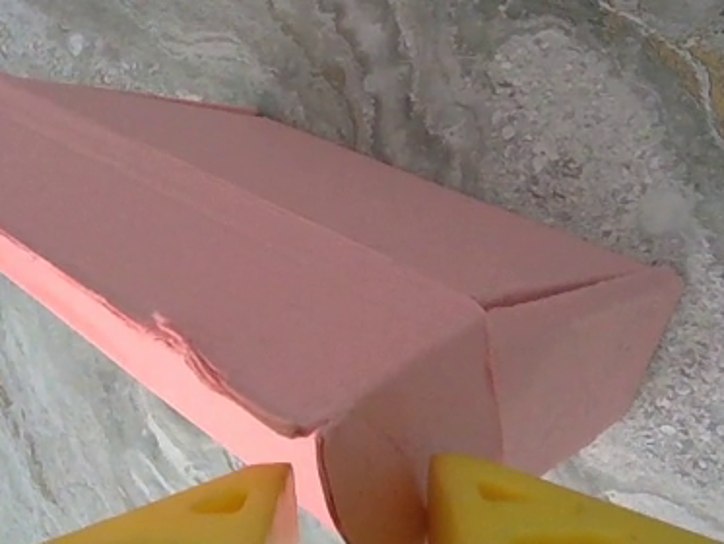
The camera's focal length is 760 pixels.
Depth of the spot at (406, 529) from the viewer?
0.096 metres
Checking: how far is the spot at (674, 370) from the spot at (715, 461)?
0.023 metres
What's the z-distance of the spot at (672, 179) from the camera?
0.188 metres
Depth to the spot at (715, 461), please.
0.186 metres
